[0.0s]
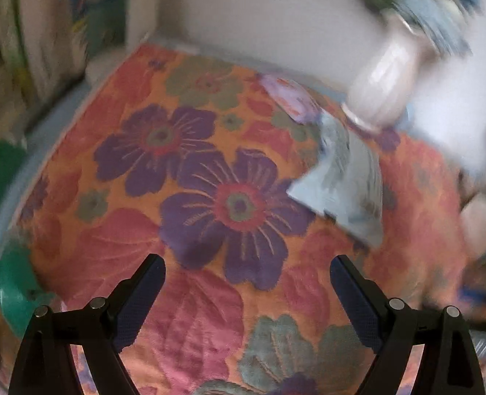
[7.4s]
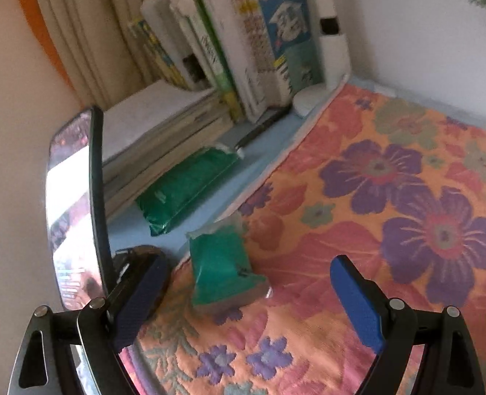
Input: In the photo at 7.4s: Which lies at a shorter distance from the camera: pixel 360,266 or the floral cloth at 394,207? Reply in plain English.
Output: Between pixel 360,266 and the floral cloth at 394,207, the one that comes first in depth is pixel 360,266.
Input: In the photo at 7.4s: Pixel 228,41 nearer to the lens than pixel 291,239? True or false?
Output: False
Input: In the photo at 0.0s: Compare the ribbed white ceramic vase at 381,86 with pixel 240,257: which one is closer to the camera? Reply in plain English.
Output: Of the ribbed white ceramic vase at 381,86 and pixel 240,257, the shallower in depth is pixel 240,257.
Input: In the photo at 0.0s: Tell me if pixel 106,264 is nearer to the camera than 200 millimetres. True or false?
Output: True
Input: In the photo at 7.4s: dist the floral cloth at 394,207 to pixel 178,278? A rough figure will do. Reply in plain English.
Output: The distance of the floral cloth at 394,207 from pixel 178,278 is about 185 millimetres.
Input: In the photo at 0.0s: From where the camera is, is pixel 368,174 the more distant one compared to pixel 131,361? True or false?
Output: True
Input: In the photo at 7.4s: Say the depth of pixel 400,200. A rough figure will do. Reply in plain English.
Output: The distance between the lens and pixel 400,200 is 153 millimetres.
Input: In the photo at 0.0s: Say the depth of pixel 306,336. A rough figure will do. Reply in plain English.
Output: The camera's distance to pixel 306,336 comes out to 119 millimetres.
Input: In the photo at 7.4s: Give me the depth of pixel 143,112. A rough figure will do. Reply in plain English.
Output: Pixel 143,112 appears at a camera distance of 330 millimetres.
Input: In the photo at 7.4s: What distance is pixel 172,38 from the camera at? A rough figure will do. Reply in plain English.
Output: From the lens, pixel 172,38 is about 296 millimetres away.
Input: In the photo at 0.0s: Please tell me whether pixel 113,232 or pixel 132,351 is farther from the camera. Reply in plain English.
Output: Comparing pixel 132,351 and pixel 113,232, the more distant object is pixel 113,232.
